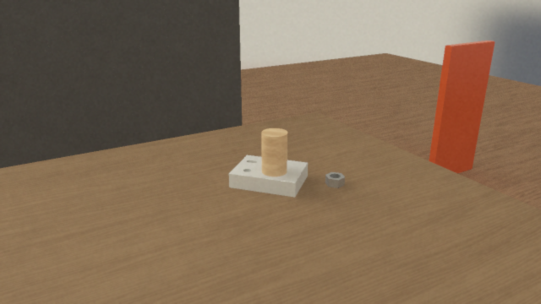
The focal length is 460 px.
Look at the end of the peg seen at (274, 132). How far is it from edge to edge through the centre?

2.8 centimetres

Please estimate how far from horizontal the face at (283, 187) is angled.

90°

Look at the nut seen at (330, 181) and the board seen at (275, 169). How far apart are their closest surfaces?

2.3 centimetres

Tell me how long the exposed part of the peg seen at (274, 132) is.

4.6 centimetres

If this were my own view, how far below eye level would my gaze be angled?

22°

